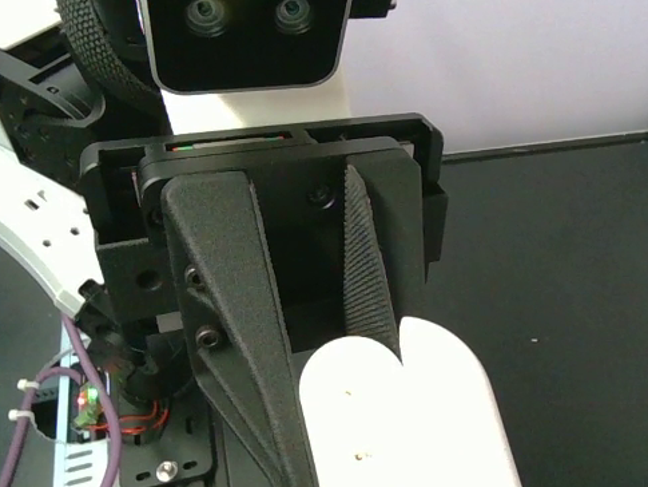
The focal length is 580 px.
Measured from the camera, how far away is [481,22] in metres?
0.69

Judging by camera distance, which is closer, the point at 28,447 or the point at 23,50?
the point at 23,50

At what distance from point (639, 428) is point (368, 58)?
504 mm

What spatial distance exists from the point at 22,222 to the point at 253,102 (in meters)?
0.29

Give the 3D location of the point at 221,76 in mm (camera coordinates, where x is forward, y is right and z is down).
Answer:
(137, -22, -37)

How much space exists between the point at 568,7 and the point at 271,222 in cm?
69.3

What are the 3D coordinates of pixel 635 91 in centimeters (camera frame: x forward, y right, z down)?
(82.2, 46.8, -23.0)

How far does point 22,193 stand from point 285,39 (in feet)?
1.09

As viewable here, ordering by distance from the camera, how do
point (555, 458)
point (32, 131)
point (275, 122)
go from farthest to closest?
point (555, 458)
point (32, 131)
point (275, 122)

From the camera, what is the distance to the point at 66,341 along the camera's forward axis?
1.841 ft

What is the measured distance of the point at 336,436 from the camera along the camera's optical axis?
120mm

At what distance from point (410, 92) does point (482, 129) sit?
13.7 centimetres

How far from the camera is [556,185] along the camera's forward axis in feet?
2.38

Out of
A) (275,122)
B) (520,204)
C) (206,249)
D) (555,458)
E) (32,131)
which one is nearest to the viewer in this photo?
(206,249)

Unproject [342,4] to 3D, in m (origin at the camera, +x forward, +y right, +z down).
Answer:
(0.128, 0.005, -0.051)

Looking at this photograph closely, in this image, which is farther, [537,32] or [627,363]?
[537,32]

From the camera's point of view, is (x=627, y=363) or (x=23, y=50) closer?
(x=23, y=50)

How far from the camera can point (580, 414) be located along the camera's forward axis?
0.50 metres

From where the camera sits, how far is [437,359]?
0.12m

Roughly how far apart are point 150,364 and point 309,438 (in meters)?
0.33

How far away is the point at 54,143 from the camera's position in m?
0.27

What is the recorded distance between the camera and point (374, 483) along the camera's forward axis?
0.11m

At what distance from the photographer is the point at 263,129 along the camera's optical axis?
0.557 feet
